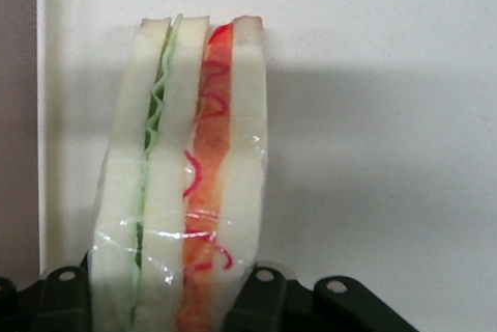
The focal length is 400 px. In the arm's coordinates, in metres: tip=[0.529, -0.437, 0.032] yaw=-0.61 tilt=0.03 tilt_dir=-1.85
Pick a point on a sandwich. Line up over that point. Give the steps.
Sandwich: at (187, 180)
Where the gripper would land: (179, 208)
Offset right in the picture ≈ 0.007 m
Offset up in the picture ≈ 0.040 m
Picture right, in the arm's axes = (cos(yaw), sin(yaw)) = (cos(-0.61), sin(-0.61)) = (0.820, -0.573)
Picture up, in the arm's axes = (-sin(yaw), cos(yaw)) = (0.573, 0.820)
Move = offset right × picture right + offset up × picture up = 0.007 × (0.820, -0.573) + 0.040 × (0.573, 0.820) = (0.029, 0.029) m
Goal = tip + move = (0.529, -0.437) + (0.029, 0.029) = (0.558, -0.408) m
Distance to move = √(0.029² + 0.029²) = 0.041 m
Lined up before moving (within 0.02 m)? 0.041 ≥ 0.02, so no
